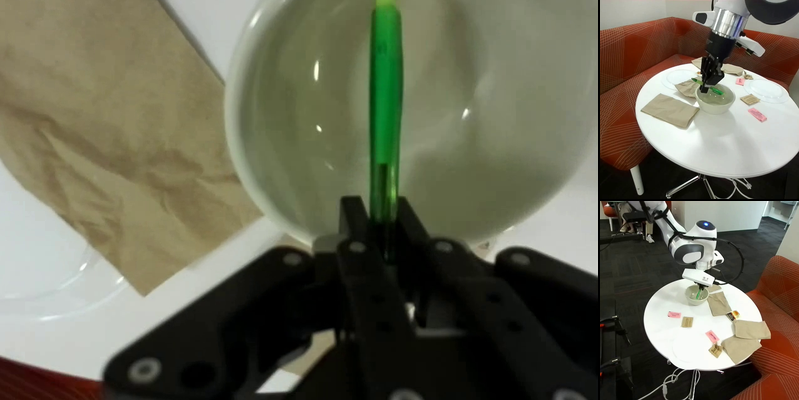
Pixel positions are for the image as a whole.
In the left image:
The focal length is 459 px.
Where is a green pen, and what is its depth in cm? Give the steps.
Location: (386, 75)
Edge pixels: (369, 102), (402, 102)
Apparent span = 402 - 369 = 33 px
Real span ≈ 1.1 cm
Depth = focal length · real span / apparent span = 459 · 1.1 / 33 = 15.3 cm
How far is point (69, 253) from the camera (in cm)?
26.7
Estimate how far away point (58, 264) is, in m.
0.272
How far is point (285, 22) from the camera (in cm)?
16.5
